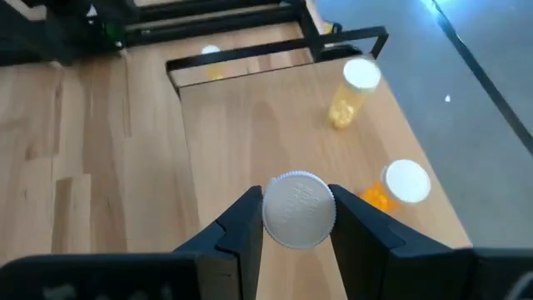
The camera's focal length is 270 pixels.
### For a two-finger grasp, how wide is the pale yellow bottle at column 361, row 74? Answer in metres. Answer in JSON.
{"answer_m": 0.02}

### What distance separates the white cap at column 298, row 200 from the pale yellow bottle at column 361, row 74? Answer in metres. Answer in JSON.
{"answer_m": 0.13}

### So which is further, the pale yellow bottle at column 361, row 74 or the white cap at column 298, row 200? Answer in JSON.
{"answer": "pale yellow bottle"}

